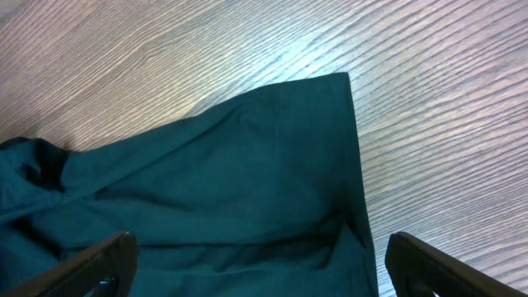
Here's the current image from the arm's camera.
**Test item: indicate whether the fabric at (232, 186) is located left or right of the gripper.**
That's left.

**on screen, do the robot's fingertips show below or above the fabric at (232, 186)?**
In the image, the robot's fingertips are below the fabric at (232, 186).

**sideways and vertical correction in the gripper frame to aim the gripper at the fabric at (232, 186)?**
Move 3.7 cm left and 10.7 cm down.

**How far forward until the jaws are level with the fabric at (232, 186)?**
20.5 cm ahead.

